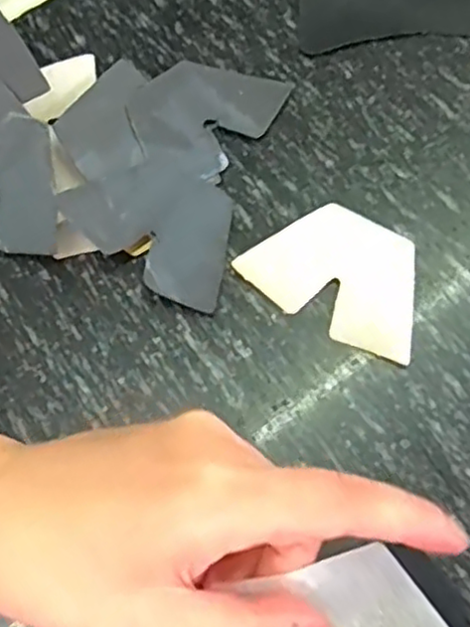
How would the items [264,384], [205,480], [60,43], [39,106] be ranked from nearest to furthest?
[205,480] → [264,384] → [39,106] → [60,43]

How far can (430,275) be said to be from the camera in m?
0.297

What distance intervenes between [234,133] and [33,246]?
11.1cm

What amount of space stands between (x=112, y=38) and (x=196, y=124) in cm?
7.6

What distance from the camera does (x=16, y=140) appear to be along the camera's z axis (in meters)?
0.297

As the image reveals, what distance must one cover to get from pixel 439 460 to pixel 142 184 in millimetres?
175

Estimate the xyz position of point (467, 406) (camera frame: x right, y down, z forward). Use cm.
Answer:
(9.5, 3.8, 27.9)

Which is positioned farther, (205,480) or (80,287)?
(80,287)

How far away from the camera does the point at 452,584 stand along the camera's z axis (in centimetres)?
25.6

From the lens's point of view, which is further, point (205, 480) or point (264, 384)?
point (264, 384)

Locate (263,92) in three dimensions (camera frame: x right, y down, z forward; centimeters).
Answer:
(1.4, -11.1, 33.5)

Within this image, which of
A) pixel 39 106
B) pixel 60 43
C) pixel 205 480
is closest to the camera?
pixel 205 480

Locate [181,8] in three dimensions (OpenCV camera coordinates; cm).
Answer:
(-2.9, -16.4, 35.7)

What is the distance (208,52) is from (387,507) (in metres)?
0.249

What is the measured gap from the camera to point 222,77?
0.338 meters

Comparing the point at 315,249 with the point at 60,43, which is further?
the point at 60,43

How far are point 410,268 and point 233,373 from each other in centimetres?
9.1

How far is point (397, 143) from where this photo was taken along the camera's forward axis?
0.323 metres

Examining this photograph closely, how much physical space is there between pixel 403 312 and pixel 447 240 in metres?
0.043

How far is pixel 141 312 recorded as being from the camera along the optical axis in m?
0.297

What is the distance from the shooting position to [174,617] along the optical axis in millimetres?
191

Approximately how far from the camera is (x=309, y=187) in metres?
0.317

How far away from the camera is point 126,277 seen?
0.303 meters
